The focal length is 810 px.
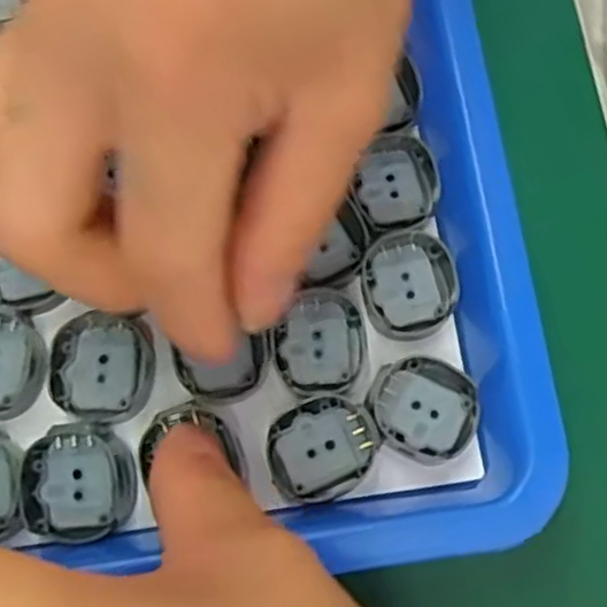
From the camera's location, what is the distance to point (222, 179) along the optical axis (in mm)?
150

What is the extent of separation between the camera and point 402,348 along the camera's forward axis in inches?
8.84

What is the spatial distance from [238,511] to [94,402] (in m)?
0.07

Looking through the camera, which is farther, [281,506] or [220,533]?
[281,506]

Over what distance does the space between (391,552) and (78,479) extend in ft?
0.26

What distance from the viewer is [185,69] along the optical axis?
0.447 ft

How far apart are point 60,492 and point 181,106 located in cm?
11.3

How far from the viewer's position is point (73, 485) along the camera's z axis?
0.21m

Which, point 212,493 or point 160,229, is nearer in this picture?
point 160,229

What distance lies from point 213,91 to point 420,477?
0.12 metres

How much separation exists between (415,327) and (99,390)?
0.09 metres

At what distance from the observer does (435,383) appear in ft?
0.70

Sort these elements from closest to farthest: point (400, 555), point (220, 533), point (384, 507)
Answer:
point (220, 533)
point (400, 555)
point (384, 507)

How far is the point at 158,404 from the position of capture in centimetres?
22.2

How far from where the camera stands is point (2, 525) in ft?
0.68

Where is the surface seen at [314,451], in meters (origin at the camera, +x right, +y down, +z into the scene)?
(0.003, 0.038, 0.211)

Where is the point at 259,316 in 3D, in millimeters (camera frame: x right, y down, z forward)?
(-10, 3, 187)

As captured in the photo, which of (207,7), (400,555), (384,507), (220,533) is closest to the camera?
(207,7)

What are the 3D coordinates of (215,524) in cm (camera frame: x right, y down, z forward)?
(-1.8, 4.5, 16.5)

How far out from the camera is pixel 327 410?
0.21 metres

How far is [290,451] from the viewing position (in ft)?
0.69

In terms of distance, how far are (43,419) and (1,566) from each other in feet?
0.27
